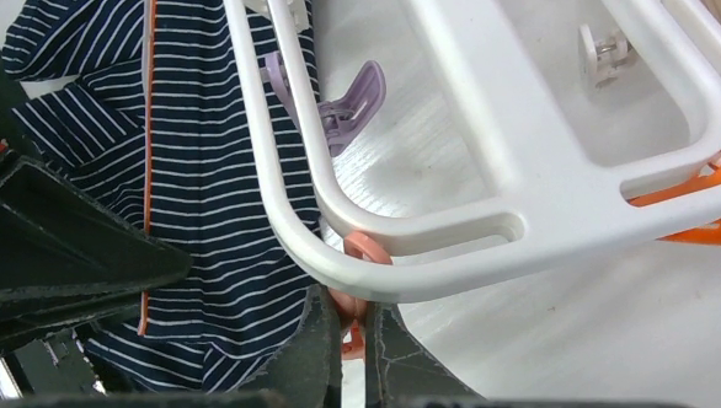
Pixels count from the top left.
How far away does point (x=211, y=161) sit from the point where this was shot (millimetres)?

271 millimetres or so.

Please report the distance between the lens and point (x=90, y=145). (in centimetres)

The camera is 29.5 centimetres from point (x=90, y=145).

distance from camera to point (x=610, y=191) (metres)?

That's 0.120 metres.

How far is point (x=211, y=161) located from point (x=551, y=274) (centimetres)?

I get 17.3 centimetres.

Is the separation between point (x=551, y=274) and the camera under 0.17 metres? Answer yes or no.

No.

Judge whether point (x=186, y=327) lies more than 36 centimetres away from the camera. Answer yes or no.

No.

